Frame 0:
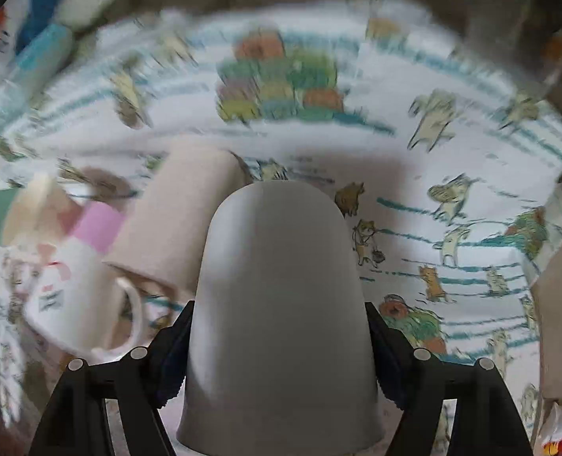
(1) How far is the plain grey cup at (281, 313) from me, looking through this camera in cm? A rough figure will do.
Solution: 8 cm
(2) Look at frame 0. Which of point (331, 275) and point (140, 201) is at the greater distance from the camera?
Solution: point (140, 201)
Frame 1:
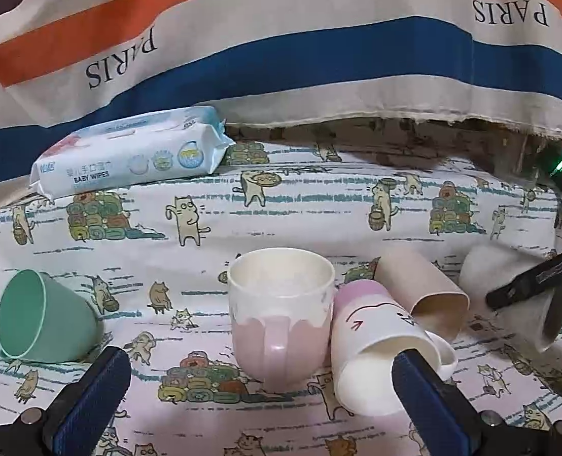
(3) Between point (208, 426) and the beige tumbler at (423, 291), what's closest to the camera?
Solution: point (208, 426)
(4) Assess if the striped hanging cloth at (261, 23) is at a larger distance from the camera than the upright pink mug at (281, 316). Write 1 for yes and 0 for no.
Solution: 1
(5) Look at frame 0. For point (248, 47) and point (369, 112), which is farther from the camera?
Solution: point (369, 112)
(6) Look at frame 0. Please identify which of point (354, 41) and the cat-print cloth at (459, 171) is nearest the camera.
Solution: point (354, 41)
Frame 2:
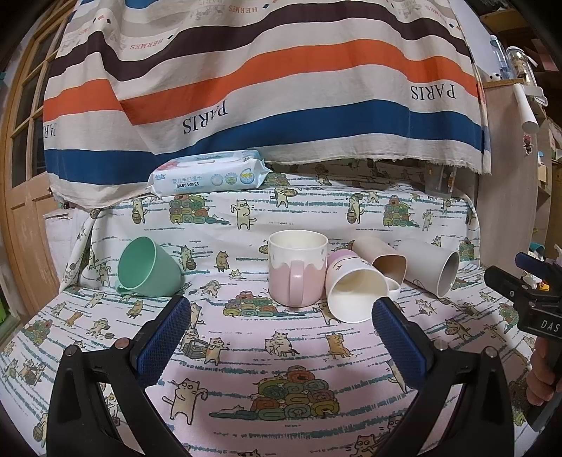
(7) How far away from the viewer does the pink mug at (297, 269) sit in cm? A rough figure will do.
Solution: 26 cm
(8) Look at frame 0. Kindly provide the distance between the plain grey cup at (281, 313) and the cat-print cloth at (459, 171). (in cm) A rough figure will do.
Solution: 17 cm
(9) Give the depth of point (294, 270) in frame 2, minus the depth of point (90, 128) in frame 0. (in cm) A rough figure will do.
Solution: 12 cm
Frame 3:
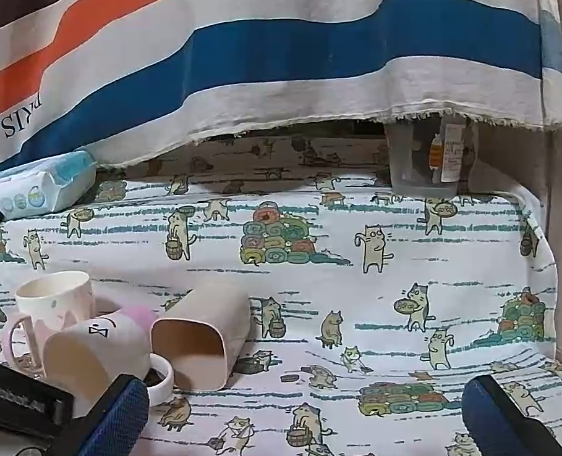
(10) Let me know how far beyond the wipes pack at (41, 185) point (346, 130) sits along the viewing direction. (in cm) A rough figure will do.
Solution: 14 cm
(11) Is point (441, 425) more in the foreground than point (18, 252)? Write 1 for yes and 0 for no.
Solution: 1
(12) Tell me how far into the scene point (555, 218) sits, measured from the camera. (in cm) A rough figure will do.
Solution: 34 cm
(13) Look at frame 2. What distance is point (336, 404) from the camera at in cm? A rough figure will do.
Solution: 14 cm
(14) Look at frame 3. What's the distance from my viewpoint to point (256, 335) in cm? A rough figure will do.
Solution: 40 cm
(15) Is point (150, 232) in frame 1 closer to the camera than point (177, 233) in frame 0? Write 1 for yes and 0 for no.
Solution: 0
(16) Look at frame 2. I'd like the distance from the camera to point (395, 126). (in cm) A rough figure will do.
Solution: 32 cm
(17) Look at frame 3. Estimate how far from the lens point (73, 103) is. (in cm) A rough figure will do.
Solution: 43 cm
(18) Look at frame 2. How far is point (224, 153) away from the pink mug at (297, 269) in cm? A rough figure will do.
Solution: 26 cm
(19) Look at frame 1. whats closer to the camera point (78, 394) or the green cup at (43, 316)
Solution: point (78, 394)
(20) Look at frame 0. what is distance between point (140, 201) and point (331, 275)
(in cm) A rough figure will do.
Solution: 13 cm
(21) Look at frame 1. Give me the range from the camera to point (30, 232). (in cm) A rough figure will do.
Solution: 26 cm
